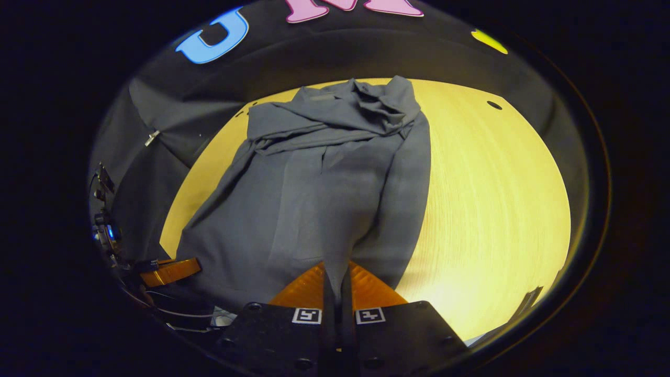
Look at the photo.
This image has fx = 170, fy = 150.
**Question:** camera to the folded sleeves at <335, 126> distance pls
(in cm)
**Answer:** 30.6 centimetres

**Question:** Compute the depth of pixel <294, 183> in camera coordinates. (in cm)
**Answer:** 26.1 centimetres

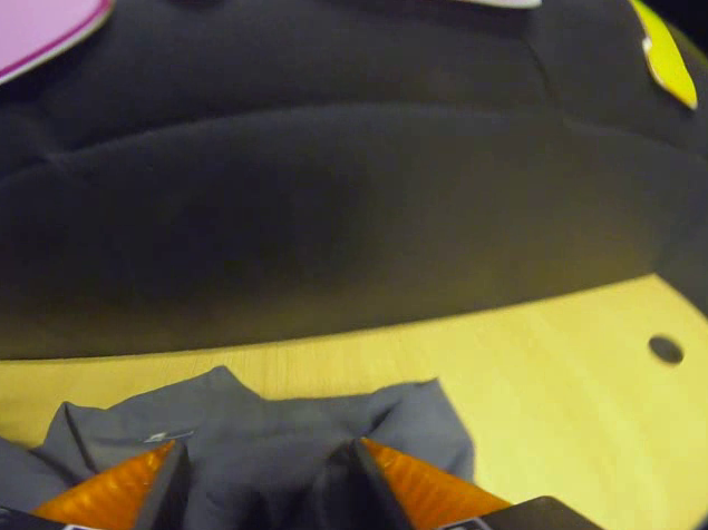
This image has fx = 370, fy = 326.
**Question:** camera to the black cloth booth wall at <260, 209> distance pls
(in cm)
**Answer:** 22.7 centimetres

**Question:** Compute the depth of pixel <182, 333> in camera coordinates. (in cm)
**Answer:** 30.4 centimetres

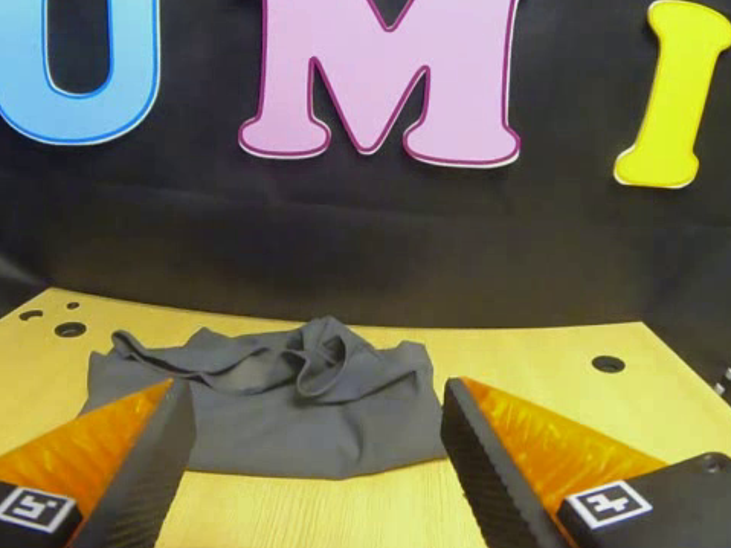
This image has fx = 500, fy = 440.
**Question:** camera to pixel <90, 16> distance pls
(in cm)
**Answer:** 46.1 centimetres

**Question:** Compute the depth of pixel <405, 438> in camera coordinates. (in cm)
**Answer:** 50.9 centimetres

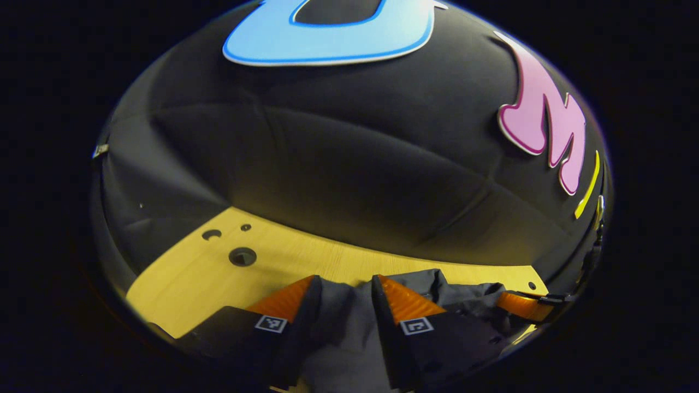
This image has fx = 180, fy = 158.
**Question:** camera to pixel <307, 325> distance pls
(in cm)
**Answer:** 7.3 centimetres

**Question:** Compute the depth of pixel <476, 98> in camera coordinates. (in cm)
**Answer:** 12.2 centimetres

